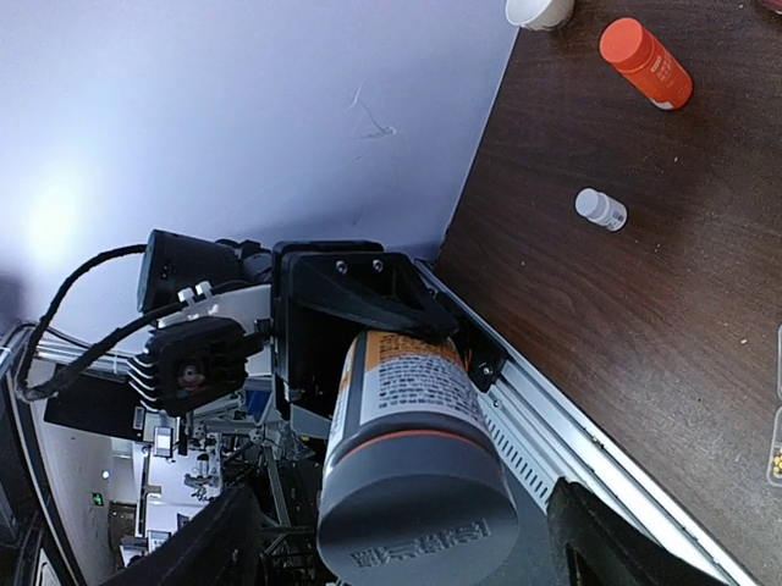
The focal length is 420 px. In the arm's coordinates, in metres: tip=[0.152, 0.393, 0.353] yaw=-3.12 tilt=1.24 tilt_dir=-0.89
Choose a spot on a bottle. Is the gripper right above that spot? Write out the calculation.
Bottle: pixel (631, 48)
Spot straight below the gripper: (403, 511)
Offset right in the image: about 0.045 m
Offset up in the image: about 0.325 m
Image right, in the arm's axes = (cos(yaw), sin(yaw)) = (cos(-3.12), sin(-3.12)) = (-1.000, -0.022)
Image up, in the arm's axes = (-sin(yaw), cos(yaw)) = (0.022, -1.000)
Move = offset right * image right + offset up * image up = 0.045 * (-1.000, -0.022) + 0.325 * (0.022, -1.000) = (-0.038, -0.326) m
New position = tip + move = (0.152, 0.393) + (-0.038, -0.326) = (0.114, 0.067) m
Distance to move = sqrt((-0.038)^2 + (-0.326)^2) = 0.328 m
Lined up (within 0.02 m)? 0.328 >= 0.02, so no
